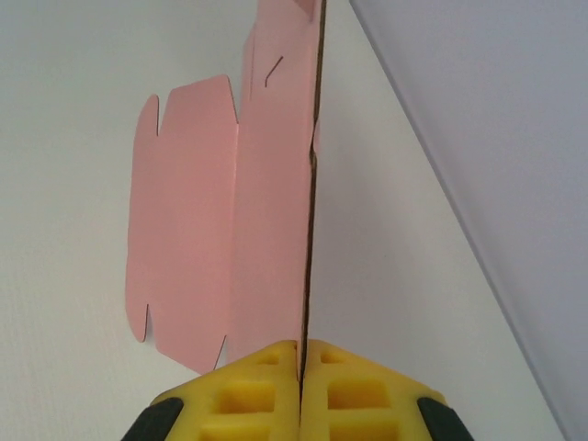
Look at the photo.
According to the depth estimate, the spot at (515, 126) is 0.495 meters from the camera.
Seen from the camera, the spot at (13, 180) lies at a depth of 0.318 meters.
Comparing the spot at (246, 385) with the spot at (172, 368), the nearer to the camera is the spot at (246, 385).
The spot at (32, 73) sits 0.360 meters from the camera.
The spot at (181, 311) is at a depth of 0.272 meters.
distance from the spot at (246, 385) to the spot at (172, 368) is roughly 0.287 meters
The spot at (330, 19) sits 0.612 meters from the camera.
